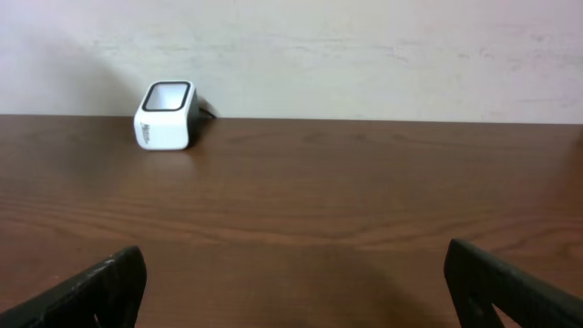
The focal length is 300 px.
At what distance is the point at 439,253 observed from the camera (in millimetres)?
306

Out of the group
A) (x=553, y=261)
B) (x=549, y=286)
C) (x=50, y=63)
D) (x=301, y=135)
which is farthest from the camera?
(x=50, y=63)

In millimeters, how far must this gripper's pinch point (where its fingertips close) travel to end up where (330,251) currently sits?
229

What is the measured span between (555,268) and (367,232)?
181 millimetres

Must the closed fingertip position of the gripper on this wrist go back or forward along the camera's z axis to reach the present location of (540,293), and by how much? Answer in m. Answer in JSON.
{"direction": "back", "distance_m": 0.032}

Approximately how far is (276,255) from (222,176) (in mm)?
172

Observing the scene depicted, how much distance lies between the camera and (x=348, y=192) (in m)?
0.396

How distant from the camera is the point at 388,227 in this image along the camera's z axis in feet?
1.115

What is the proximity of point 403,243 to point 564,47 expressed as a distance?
499mm

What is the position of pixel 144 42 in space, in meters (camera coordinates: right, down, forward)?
(-0.274, -0.229, 0.557)

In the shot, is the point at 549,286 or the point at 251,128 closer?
the point at 549,286

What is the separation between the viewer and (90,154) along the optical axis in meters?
0.495

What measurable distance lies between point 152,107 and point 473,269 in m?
0.517

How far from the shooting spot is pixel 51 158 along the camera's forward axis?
19.21 inches

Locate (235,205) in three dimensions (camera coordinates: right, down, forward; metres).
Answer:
(-0.068, 0.054, 0.378)

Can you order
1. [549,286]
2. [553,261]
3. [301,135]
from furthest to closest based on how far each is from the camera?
[301,135] → [553,261] → [549,286]

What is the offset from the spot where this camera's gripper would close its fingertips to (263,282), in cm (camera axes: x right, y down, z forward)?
(-2.4, 7.9, 18.6)

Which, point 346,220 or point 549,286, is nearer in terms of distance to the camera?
point 549,286

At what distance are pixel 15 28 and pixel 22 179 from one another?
0.334 m

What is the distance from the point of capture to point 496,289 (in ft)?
0.241

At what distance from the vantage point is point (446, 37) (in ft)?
1.698

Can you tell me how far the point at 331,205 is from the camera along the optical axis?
375mm

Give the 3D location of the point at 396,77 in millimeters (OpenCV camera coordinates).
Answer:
(205, -161, 559)

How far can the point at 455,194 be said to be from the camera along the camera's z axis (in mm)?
390

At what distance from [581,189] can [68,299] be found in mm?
554

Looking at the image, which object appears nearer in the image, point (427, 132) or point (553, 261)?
point (553, 261)

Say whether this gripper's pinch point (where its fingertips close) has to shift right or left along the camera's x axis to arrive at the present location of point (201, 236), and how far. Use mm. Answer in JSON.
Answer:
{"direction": "left", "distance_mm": 98}
